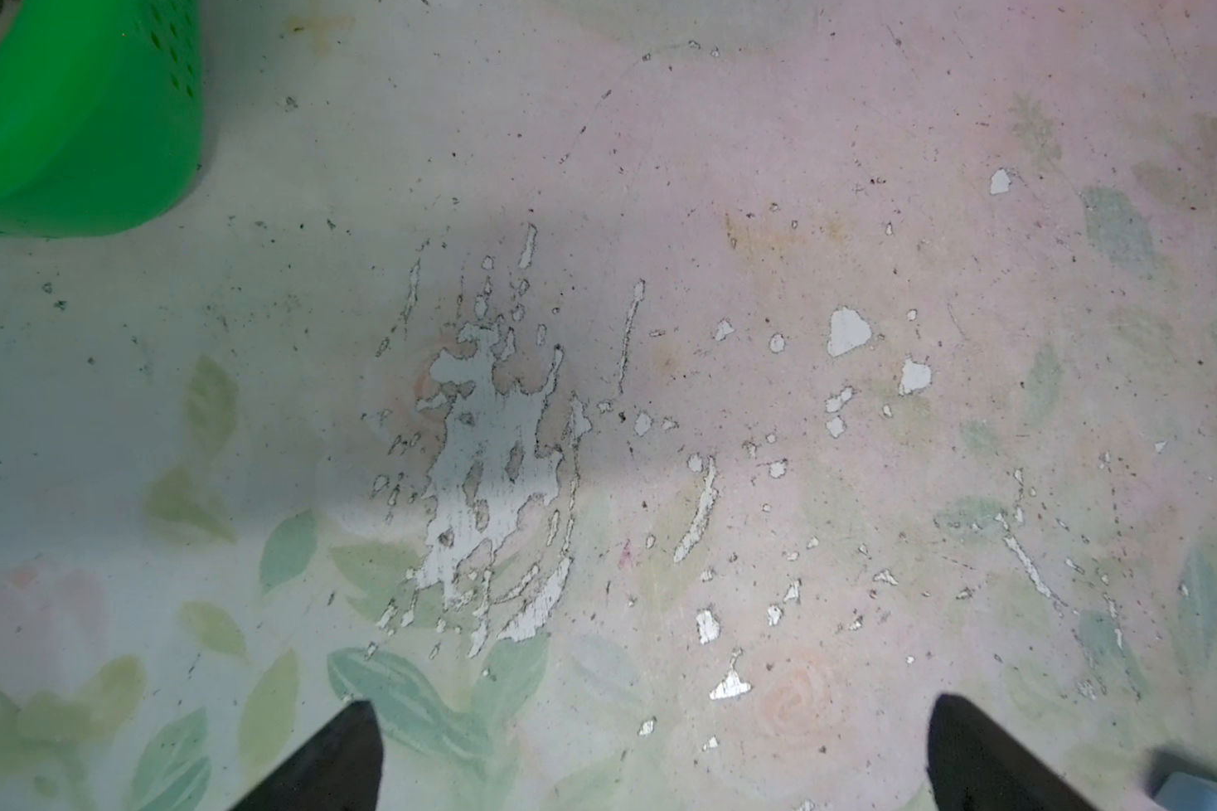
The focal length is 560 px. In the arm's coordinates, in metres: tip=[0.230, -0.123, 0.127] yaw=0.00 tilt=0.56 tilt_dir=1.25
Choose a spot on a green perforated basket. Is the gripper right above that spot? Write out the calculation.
Green perforated basket: at (62, 142)
Where the gripper would land: (586, 564)
Error right in the picture: about -0.111 m
Error up in the picture: about 0.101 m
Picture right, in the arm's axes = (cos(yaw), sin(yaw)) = (cos(0.00), sin(0.00)) = (1.000, 0.000)
Picture up, in the arm's axes = (-sin(yaw), cos(yaw)) = (0.000, 1.000)
Move = error right * picture right + error up * picture up = -0.111 * (1.000, 0.000) + 0.101 * (0.000, 1.000) = (-0.111, 0.101) m
New position = tip + move = (0.230, -0.123) + (-0.111, 0.101) = (0.119, -0.022) m
Length of the move = sqrt((-0.111)^2 + 0.101^2) = 0.150 m
Lined up (within 0.02 m)? 0.150 >= 0.02, so no
